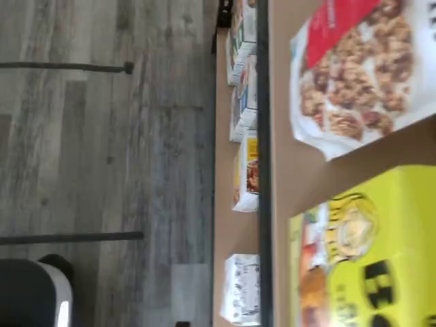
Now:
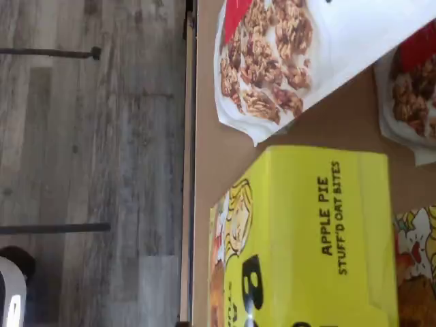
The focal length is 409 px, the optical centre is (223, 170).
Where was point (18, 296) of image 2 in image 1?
[66, 302]
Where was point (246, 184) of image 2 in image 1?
[361, 197]
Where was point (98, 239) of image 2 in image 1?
[132, 247]
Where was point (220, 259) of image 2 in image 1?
[318, 265]
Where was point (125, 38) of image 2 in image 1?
[156, 53]
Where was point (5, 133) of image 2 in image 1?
[42, 144]
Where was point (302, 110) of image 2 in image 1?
[392, 130]
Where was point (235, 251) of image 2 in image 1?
[348, 257]
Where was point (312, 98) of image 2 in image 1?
[405, 120]
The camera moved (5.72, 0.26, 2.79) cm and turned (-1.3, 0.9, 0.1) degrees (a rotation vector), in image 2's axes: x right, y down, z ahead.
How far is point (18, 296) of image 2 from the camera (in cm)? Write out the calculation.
Same point in image 1: (66, 302)
Lens distortion: small
With the camera's turn undone = (66, 302) rotated by (1.3, -0.9, -0.1) degrees = (60, 293)
Parallax in x = 60 − 18 = 42 px
Pixels from centre = 60 − 223 = -163 px
Depth = (focal length × move right − pixels from centre × move ahead) ÷ parallax = (409 × 5.72 − (-163) × 2.79) ÷ 42 = (2339.48 − (-454.77)) ÷ 42 = 2794.25 ÷ 42 = 66.5 cm
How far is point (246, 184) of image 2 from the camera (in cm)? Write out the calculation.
Same point in image 1: (361, 197)
Lens distortion: small
With the camera's turn undone = (361, 197) rotated by (1.3, -0.9, -0.1) degrees = (354, 187)
Parallax in x = 354 − 246 = 108 px
Pixels from centre = 354 − 223 = 131 px
Depth = (focal length × move right − pixels from centre × move ahead) ÷ parallax = (409 × 5.72 − 131 × 2.79) ÷ 108 = (2339.48 − 365.49) ÷ 108 = 1973.99 ÷ 108 = 18.3 cm
